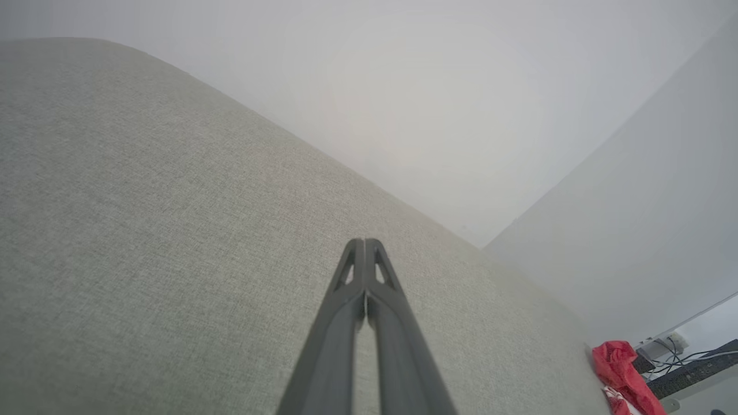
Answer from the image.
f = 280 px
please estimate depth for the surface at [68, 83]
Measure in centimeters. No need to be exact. 27 centimeters
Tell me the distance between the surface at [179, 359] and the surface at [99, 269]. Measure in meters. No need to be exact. 0.07 meters
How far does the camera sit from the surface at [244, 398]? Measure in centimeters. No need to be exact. 16 centimeters
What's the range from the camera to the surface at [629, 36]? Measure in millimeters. 529 millimeters
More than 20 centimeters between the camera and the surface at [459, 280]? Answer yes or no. Yes
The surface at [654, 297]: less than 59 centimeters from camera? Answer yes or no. No
